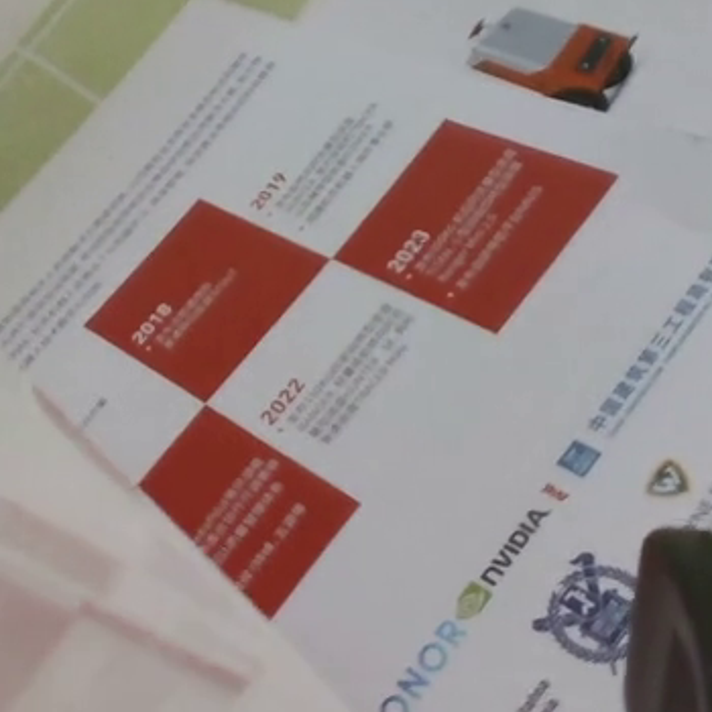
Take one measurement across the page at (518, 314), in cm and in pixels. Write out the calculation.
Actual span ≈ 13.9 cm
Opposite edges: (236, 580), (704, 139)
Span in pixels = √((704 - 236)² + (580 - 139)²) = 643 px
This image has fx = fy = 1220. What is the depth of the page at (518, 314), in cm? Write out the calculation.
Depth = focal length × actual span / span in pixels = 1220 × 13.9 / 643 = 26.4 cm
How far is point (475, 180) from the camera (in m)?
0.29
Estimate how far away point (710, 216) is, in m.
0.26
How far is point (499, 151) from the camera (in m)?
0.30
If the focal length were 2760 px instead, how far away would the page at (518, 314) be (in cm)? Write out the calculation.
Depth = focal length × actual span / span in pixels = 2760 × 13.9 / 643 = 59.7 cm
